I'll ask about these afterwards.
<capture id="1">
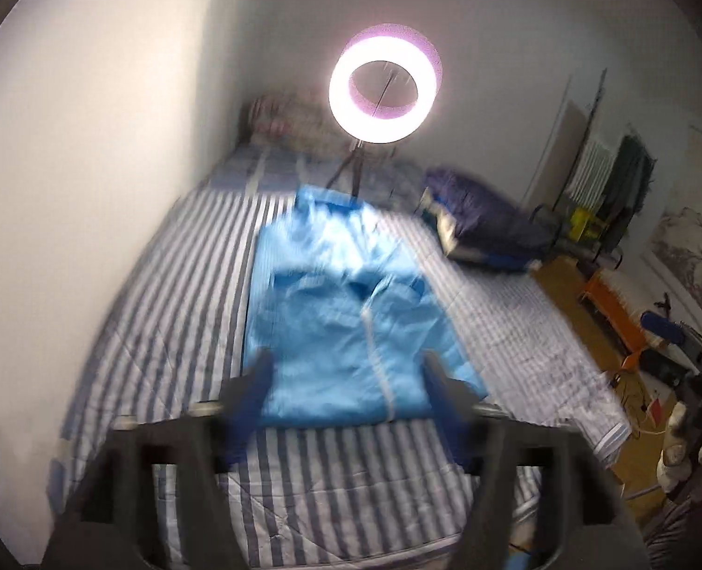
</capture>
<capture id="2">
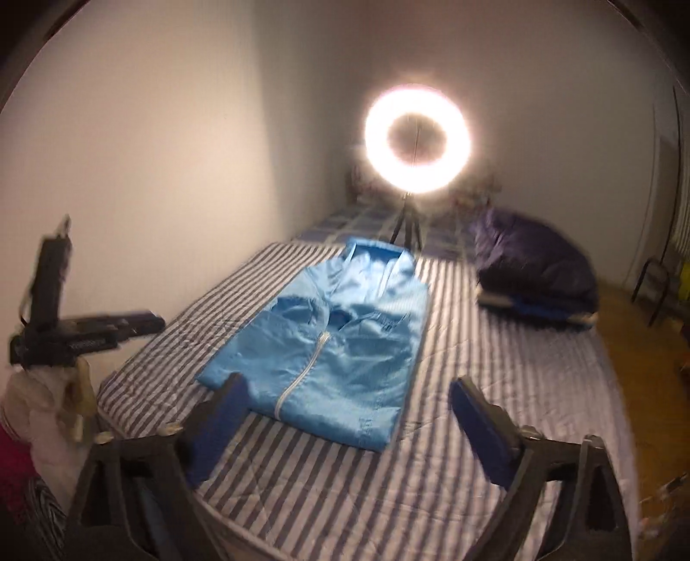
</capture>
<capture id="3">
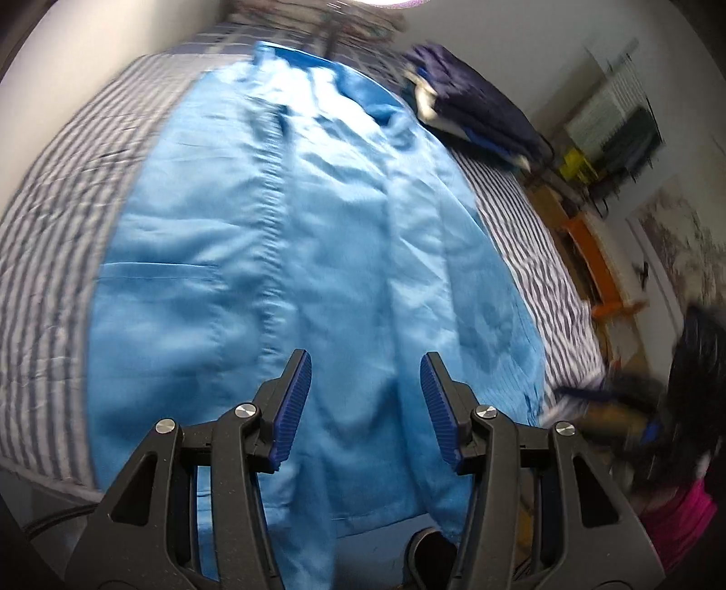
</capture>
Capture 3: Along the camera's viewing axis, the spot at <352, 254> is 10.2 inches out.
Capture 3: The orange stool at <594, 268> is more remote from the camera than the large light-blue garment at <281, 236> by 47.5 inches.
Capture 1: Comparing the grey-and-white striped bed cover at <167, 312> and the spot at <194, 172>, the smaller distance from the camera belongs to the grey-and-white striped bed cover at <167, 312>.
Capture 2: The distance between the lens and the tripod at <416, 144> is 24.9 inches.
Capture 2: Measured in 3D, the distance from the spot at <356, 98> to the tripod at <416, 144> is 44.0 inches.
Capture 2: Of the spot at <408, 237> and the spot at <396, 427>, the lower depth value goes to the spot at <396, 427>.
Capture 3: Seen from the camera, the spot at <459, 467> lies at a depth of 2.5 inches.
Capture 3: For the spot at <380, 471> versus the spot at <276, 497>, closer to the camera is the spot at <276, 497>.
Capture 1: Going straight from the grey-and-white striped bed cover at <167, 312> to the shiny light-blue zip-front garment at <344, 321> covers 10.3 inches.
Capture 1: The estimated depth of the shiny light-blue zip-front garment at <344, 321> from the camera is 16.6 inches.
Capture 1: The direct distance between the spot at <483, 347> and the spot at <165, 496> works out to 20.5 inches.
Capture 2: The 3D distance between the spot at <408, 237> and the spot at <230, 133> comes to 23.7 inches.
